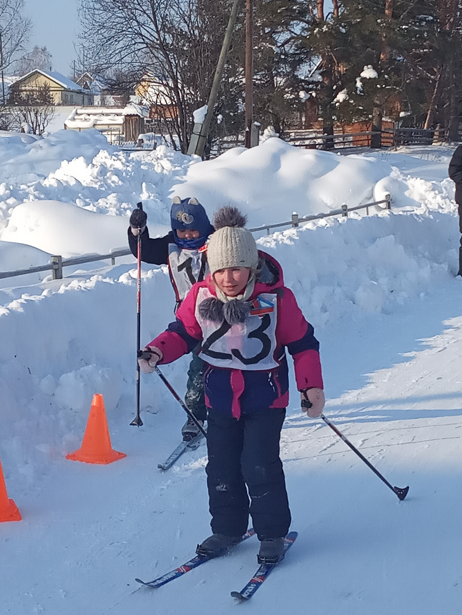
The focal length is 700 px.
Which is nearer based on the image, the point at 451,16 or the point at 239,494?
the point at 239,494

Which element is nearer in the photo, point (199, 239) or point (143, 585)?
point (143, 585)

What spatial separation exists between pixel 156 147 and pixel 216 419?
1894 centimetres

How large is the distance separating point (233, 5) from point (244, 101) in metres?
8.48

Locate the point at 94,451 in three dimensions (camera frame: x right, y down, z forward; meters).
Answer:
(-0.93, 0.99, 4.80)

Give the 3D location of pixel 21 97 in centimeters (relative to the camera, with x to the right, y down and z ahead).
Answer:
(-1515, -1520, 5066)

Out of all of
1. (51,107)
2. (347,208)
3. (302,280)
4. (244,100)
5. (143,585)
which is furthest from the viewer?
(51,107)

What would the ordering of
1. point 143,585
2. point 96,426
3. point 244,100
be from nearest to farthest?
point 143,585 < point 96,426 < point 244,100

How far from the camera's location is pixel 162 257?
207 inches

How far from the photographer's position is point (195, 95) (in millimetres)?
27469

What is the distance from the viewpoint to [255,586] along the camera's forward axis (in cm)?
330

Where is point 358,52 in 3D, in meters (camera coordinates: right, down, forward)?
(5.73, -11.49, 31.62)

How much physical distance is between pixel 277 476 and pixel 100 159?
587 inches

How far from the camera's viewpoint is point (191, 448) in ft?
16.5

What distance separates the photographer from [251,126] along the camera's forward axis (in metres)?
21.5

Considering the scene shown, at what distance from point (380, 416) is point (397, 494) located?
1.49m

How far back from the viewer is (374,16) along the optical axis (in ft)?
101

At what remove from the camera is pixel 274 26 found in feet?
106

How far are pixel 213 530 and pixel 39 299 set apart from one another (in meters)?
2.92

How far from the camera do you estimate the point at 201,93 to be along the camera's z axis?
27.3 m

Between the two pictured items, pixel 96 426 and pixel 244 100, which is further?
pixel 244 100

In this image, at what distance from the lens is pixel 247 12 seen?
21812 mm

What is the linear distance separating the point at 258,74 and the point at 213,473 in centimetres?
3194
